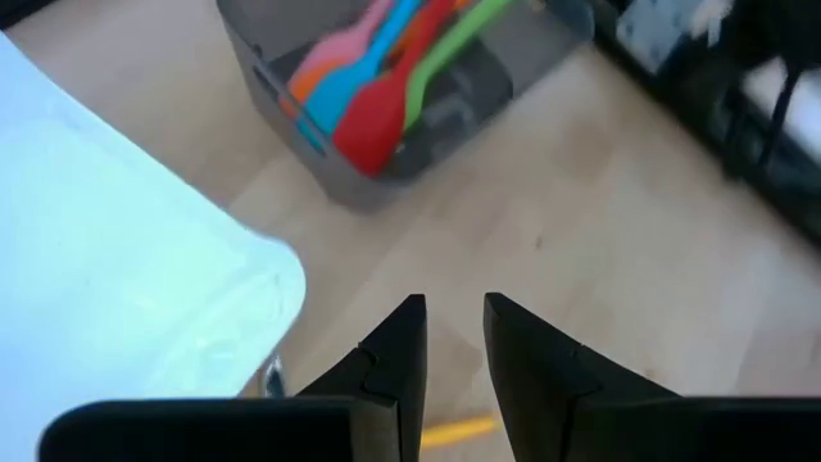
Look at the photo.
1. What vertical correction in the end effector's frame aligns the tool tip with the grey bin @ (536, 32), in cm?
9.0 cm up
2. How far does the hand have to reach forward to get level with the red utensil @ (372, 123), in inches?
6.6 in
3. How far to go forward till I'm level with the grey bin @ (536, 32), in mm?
224 mm
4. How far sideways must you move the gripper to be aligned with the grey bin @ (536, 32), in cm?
7.5 cm right
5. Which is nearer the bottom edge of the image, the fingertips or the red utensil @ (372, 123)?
the fingertips
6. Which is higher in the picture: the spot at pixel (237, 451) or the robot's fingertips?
the robot's fingertips
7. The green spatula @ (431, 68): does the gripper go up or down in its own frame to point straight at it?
up
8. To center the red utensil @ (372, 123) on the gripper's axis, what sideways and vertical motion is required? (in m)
0.036 m left / 0.033 m up
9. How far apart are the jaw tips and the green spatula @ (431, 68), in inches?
7.8 in
